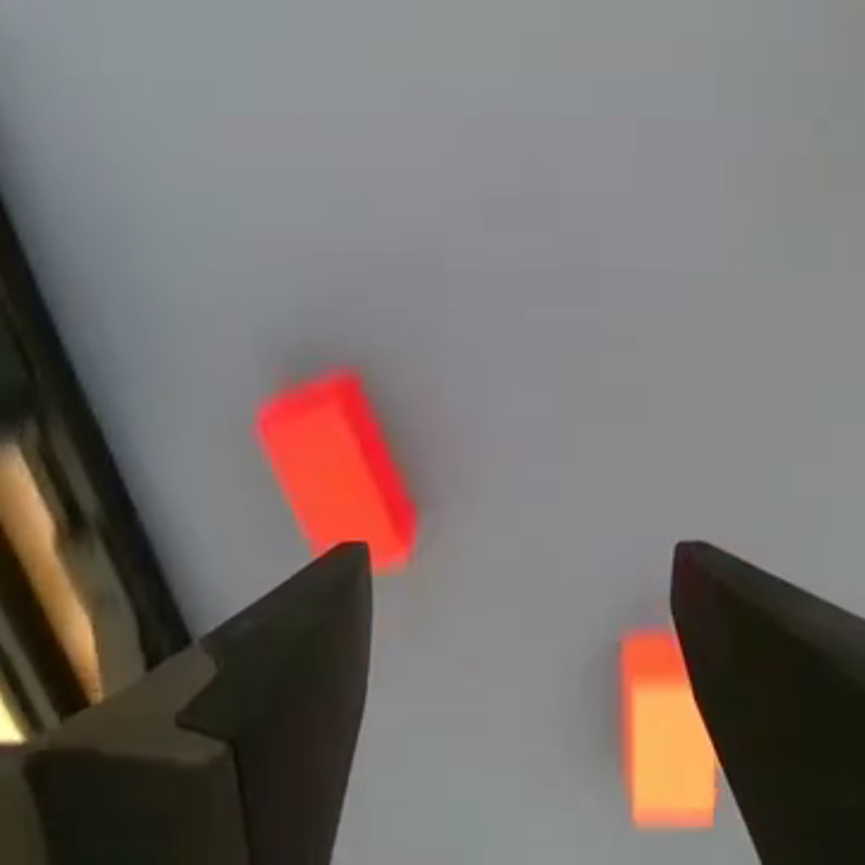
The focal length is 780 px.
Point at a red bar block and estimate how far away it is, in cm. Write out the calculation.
Position in the image: (318, 431)
Opposite edges: (288, 501), (390, 458)
Size in pixels = sqrt((390 - 288)^2 + (501 - 458)^2) = 111 px
Physical size: about 3.6 cm
Depth = focal length * physical size / size in pixels = 780 * 3.6 / 111 = 25.3 cm
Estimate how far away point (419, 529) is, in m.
0.283
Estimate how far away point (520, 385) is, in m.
0.263
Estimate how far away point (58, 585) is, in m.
0.288
